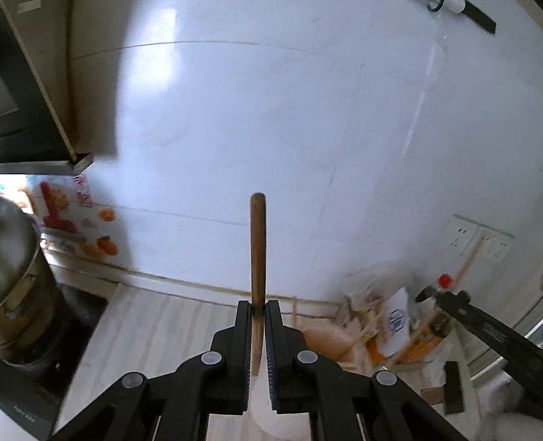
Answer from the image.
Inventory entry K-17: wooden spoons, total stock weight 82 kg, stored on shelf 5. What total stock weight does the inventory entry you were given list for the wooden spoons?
The entry lists a total stock weight of 82 kg.
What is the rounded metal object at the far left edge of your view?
It looks like a shiny metal cooking pot.
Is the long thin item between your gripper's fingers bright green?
No, the long thin item between my fingers is brown.
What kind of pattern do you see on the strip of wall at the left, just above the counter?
It has a colourful pattern with orange and red shapes that look like fruit.
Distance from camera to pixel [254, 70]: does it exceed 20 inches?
No.
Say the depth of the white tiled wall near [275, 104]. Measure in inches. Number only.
13
